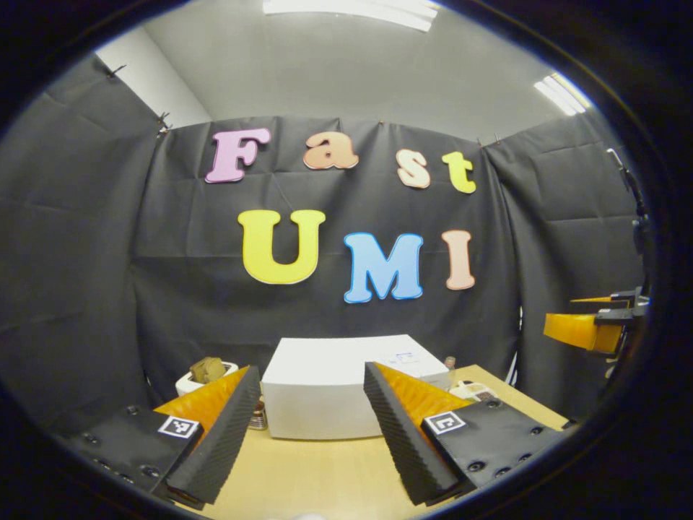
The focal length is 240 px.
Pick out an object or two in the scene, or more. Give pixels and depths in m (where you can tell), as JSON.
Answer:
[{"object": "divided dish", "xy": [471, 391], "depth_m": 0.625}, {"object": "white microwave", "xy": [316, 404], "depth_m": 0.408}, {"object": "wooden table", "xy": [309, 477]}]

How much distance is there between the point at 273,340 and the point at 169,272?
20.61 inches

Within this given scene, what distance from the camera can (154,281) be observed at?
26.87 inches

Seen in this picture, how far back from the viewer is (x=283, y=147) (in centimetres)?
95.7

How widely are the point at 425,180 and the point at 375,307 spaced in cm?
75.3

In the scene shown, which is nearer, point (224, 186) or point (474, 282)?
point (224, 186)

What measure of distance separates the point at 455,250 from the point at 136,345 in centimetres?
151.6

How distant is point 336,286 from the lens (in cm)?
89.4

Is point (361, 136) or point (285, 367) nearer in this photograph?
point (285, 367)

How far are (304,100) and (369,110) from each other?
2.028ft

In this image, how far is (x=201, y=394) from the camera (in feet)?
0.272

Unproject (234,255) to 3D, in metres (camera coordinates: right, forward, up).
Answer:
(-0.427, 0.807, 0.022)

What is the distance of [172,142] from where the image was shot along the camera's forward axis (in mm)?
789

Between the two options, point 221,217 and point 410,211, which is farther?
point 410,211

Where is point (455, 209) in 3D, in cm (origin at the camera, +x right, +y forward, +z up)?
(57.9, 108.5, 29.5)

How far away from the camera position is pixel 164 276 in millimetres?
701

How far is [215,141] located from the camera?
34.56 inches

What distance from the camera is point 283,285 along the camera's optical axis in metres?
0.846
